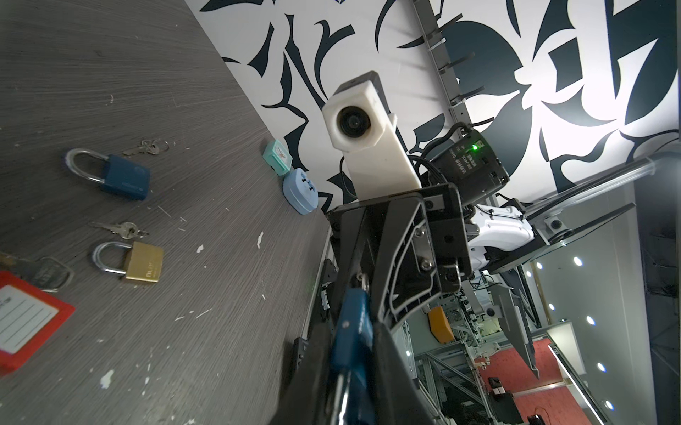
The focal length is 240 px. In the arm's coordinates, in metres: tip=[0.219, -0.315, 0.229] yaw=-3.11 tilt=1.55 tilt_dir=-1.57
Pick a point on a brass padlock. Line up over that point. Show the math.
Brass padlock: at (141, 263)
Spot straight below the gripper: below the picture
Error right in the picture ≈ -0.048 m
Error up in the picture ≈ 0.117 m
Picture right, in the arm's axes = (cos(yaw), sin(yaw)) = (cos(-3.11), sin(-3.11)) = (-1.000, -0.032)
Picture up, in the arm's axes = (-sin(yaw), cos(yaw)) = (0.032, -1.000)
Move = error right × picture right + error up × picture up = -0.048 × (-1.000, -0.032) + 0.117 × (0.032, -1.000) = (0.052, -0.115) m
Target = tip + move = (0.219, -0.315) + (0.052, -0.115) = (0.271, -0.430) m
Length of the move = √(0.052² + (-0.115)²) = 0.126 m
Already lined up (within 0.02 m)? 0.126 ≥ 0.02, so no
